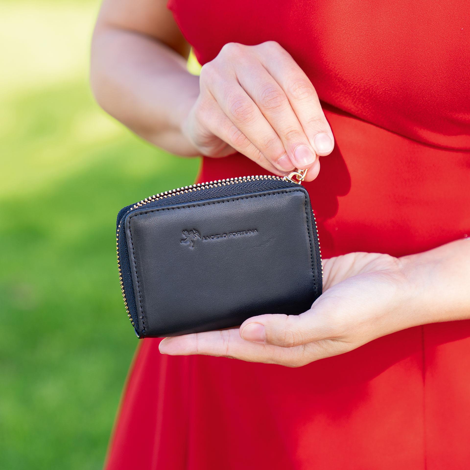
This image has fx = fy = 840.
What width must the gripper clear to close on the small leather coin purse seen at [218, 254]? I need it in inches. 4.4
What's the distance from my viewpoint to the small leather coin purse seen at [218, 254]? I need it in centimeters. 46.1
